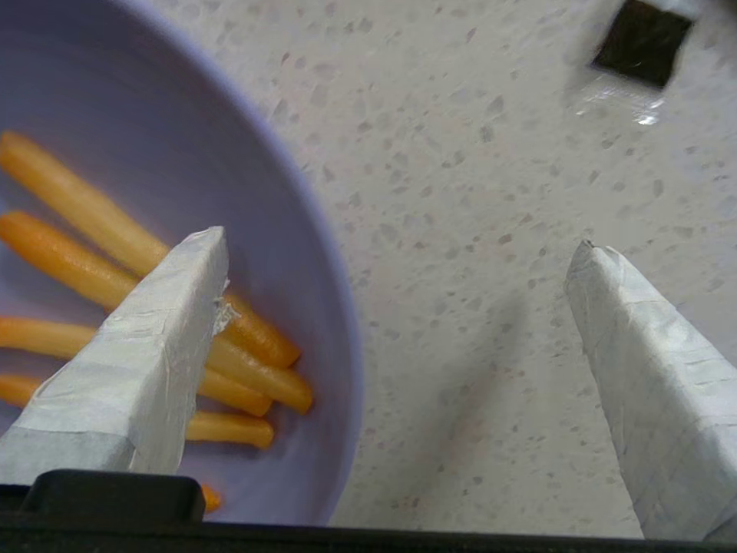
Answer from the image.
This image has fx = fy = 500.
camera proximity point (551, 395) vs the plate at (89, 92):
the plate at (89, 92)
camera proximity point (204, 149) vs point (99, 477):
point (99, 477)
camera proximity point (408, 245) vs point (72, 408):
point (72, 408)
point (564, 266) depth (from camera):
14.0 centimeters
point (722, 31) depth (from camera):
12.2 centimeters
